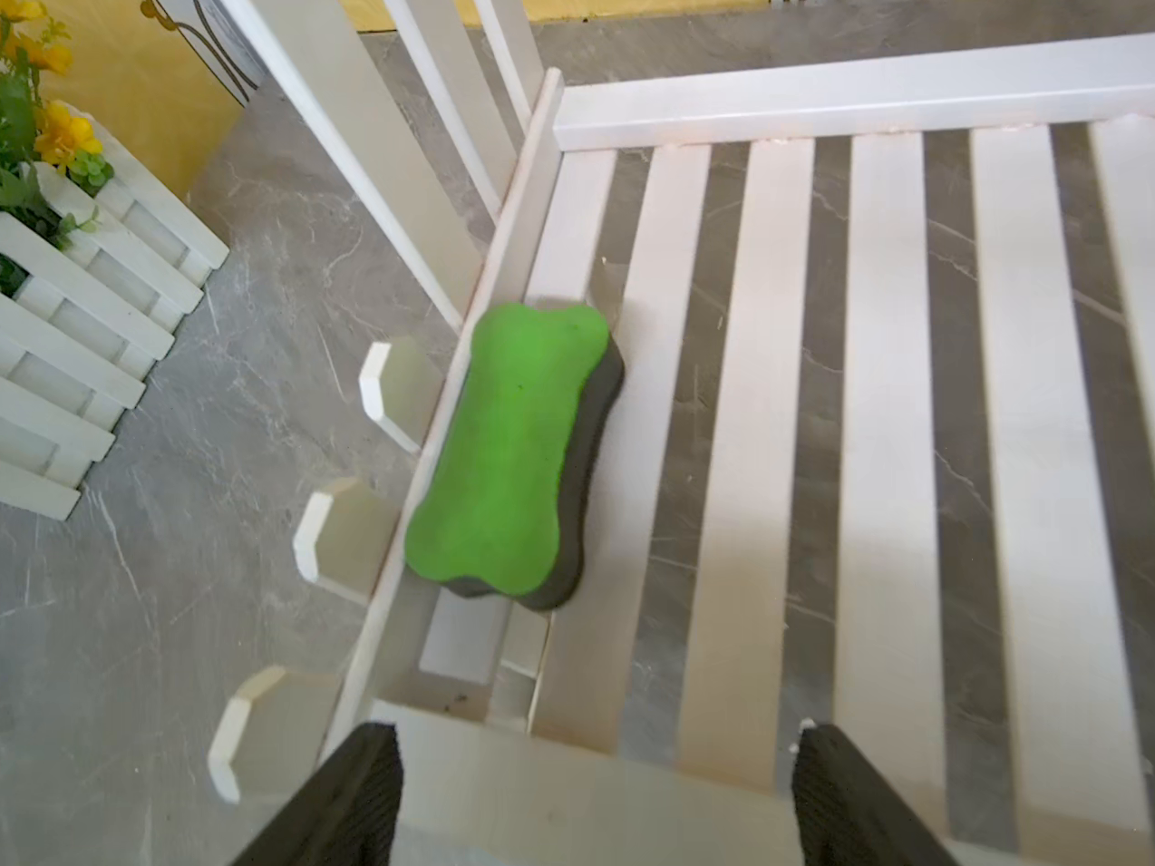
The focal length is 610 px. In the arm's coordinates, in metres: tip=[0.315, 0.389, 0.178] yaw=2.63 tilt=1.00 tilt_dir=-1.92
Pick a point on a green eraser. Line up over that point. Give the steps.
Green eraser: at (497, 527)
Going straight down, the gripper lands at: (626, 762)
Gap right in the picture: about -0.026 m
Gap up in the picture: about 0.042 m
Picture right, in the arm's axes = (cos(yaw), sin(yaw)) = (cos(2.63), sin(2.63)) = (-0.872, 0.490)
Picture up, in the arm's axes = (-sin(yaw), cos(yaw)) = (-0.490, -0.872)
Move = gap right * picture right + gap up * picture up = -0.026 * (-0.872, 0.490) + 0.042 * (-0.490, -0.872) = (0.002, -0.049) m
Target = tip + move = (0.315, 0.389) + (0.002, -0.049) = (0.317, 0.340) m
Distance to move = sqrt(0.002^2 + (-0.049)^2) = 0.049 m
Lined up already (within 0.02 m)? 0.049 >= 0.02, so no
